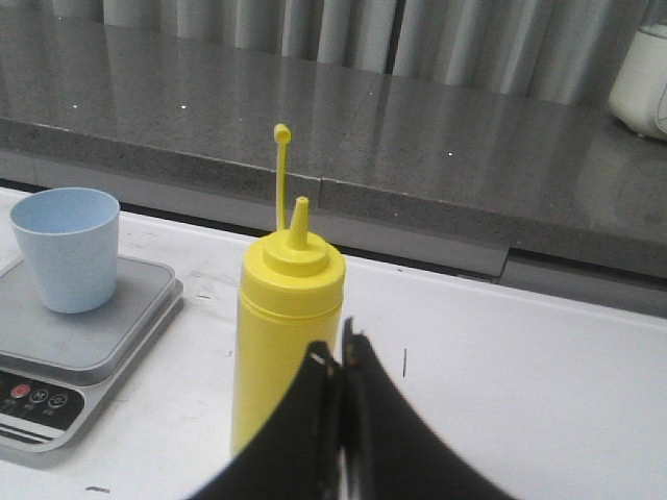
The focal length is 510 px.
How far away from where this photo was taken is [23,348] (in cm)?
38.4

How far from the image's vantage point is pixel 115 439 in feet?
1.205

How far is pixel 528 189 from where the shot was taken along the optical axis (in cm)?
63.2

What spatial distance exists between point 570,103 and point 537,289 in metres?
0.620

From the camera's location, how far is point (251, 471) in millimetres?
68

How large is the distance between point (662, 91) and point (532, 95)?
0.285m

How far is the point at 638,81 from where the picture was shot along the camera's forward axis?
88.7cm

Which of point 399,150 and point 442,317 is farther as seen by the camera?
point 399,150

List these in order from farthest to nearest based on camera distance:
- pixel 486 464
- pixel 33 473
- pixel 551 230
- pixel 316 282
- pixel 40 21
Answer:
pixel 40 21, pixel 551 230, pixel 486 464, pixel 33 473, pixel 316 282

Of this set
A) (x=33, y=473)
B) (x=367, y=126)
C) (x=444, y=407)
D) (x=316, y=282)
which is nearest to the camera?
(x=316, y=282)

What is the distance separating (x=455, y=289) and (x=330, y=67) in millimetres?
673

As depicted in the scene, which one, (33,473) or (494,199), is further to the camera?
(494,199)

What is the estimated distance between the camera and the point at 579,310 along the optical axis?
1.928 feet

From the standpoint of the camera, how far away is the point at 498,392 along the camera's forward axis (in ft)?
1.512

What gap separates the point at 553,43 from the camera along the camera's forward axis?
3.428ft

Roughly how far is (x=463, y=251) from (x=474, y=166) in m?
0.141

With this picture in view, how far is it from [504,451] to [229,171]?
1.306 feet

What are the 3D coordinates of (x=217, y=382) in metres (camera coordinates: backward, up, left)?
(-0.421, -0.118, 0.092)

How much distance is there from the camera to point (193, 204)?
63.5 cm

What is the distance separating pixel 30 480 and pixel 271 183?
1.180 ft

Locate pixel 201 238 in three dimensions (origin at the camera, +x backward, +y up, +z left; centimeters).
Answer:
(-61.7, 0.0, 15.5)

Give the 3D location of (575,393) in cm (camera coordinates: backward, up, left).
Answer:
(-47.2, -14.1, -22.4)

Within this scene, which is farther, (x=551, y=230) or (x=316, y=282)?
(x=551, y=230)
